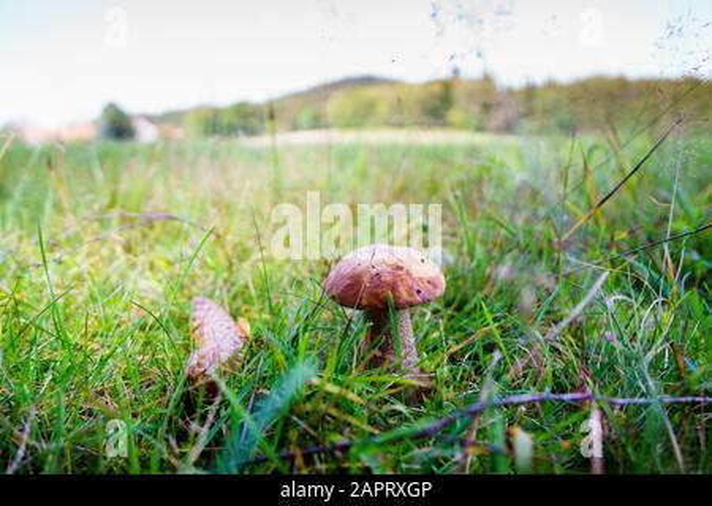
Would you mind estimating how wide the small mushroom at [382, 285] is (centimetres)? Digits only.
9.9

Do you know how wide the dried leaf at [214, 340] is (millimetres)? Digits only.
41

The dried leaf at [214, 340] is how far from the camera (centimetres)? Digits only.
44.1

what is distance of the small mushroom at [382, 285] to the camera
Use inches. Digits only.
15.9

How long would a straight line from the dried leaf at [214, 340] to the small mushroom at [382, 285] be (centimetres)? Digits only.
14.3

